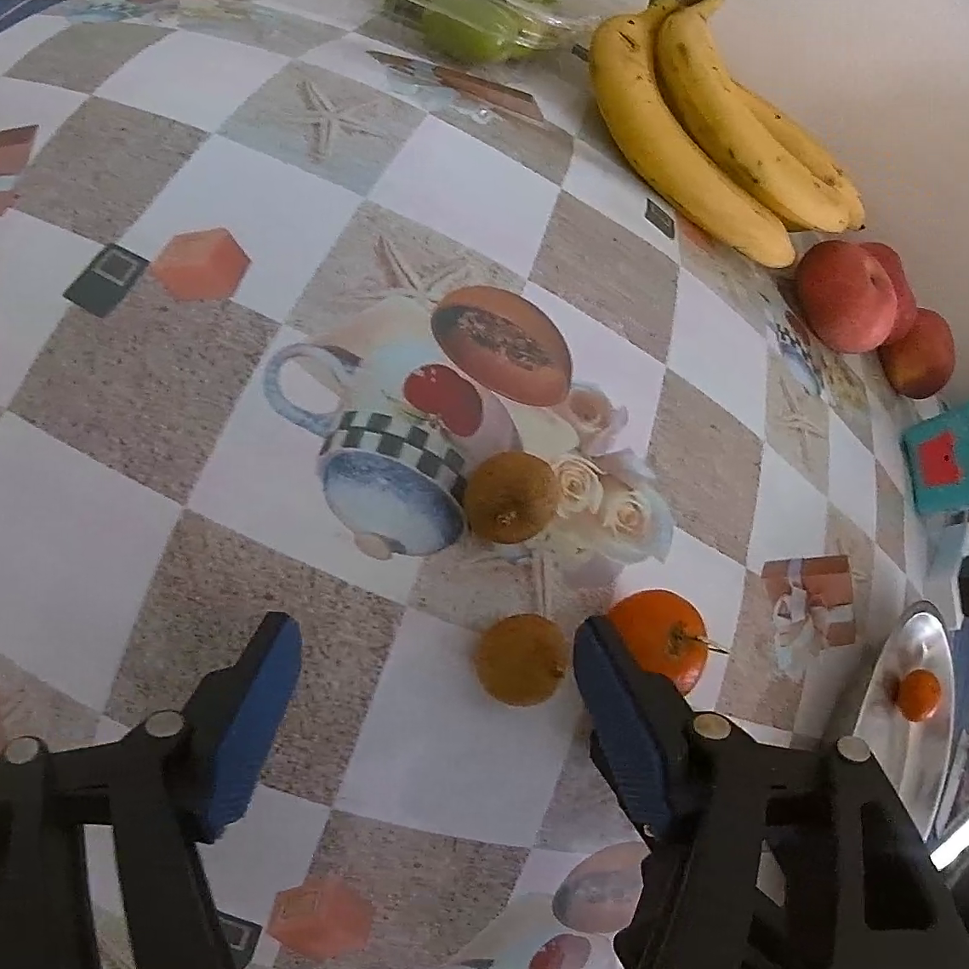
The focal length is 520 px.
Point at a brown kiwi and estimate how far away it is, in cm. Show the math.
Pixel: (510, 492)
Opposite edges: (464, 497), (559, 497)
Size in the image = 559 − 464 = 95 px
Actual size ≈ 2.5 cm
Depth = focal length × actual size ÷ size in the image = 520 × 2.5 ÷ 95 = 13.7 cm
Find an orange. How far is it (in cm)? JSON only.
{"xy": [662, 629], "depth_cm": 13.3}
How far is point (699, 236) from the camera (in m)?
0.233
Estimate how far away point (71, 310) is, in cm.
12.5
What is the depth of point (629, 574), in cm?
16.7
